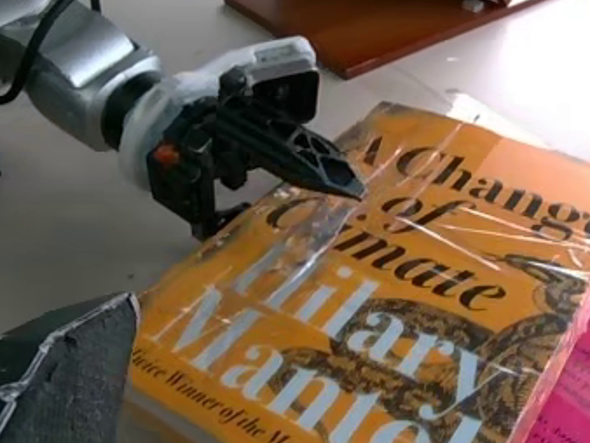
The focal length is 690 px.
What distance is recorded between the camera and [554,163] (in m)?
0.344

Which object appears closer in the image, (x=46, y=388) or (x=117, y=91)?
(x=46, y=388)

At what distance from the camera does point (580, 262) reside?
0.956ft

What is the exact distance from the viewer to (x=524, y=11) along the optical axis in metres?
0.599

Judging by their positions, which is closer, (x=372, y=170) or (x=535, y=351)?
(x=535, y=351)

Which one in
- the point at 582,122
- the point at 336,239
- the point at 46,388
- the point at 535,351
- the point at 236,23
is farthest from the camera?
the point at 236,23

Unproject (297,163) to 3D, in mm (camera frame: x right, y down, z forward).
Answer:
(1, -25, 301)

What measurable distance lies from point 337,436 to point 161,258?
0.566ft

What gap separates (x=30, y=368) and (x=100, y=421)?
17 mm

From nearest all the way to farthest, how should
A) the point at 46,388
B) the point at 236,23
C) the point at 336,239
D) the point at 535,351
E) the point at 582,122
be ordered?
the point at 46,388
the point at 535,351
the point at 336,239
the point at 582,122
the point at 236,23

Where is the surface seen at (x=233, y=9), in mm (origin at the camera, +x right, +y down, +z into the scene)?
(-52, -179, 586)

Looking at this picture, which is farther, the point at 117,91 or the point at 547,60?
the point at 547,60

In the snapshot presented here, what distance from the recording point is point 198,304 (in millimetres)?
283

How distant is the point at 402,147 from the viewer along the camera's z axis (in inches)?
14.18

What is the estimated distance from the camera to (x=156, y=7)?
0.589 m

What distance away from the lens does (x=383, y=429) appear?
0.232 m

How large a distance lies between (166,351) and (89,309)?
0.177 m

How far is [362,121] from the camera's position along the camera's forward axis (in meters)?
0.379

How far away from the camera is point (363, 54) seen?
1.687 feet

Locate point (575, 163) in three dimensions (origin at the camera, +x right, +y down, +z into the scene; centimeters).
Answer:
(14.2, -3.0, 34.4)

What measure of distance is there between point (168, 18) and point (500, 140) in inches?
12.93

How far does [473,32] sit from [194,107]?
1.085ft

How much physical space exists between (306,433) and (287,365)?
0.030m
